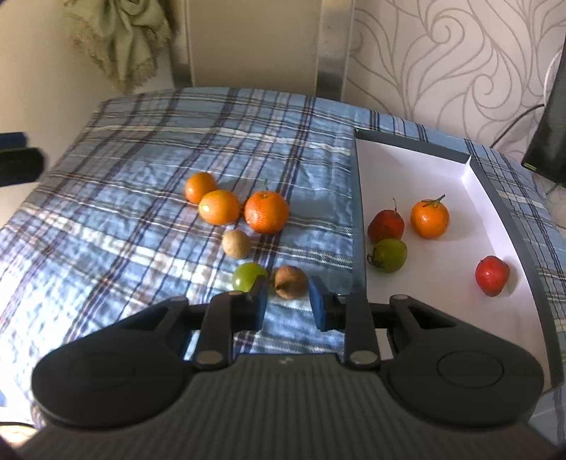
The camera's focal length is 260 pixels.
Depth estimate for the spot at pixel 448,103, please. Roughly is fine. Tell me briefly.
46 centimeters or so.

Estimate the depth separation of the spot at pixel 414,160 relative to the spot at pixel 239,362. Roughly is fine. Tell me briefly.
Approximately 25 centimeters.

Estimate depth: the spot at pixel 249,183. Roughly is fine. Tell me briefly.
It's 28 centimeters away.

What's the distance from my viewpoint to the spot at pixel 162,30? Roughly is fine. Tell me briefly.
About 40 centimeters from the camera.

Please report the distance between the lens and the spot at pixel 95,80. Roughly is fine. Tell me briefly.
It's 40 centimeters away.

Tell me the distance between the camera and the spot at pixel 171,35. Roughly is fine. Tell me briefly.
Maybe 43 centimeters.

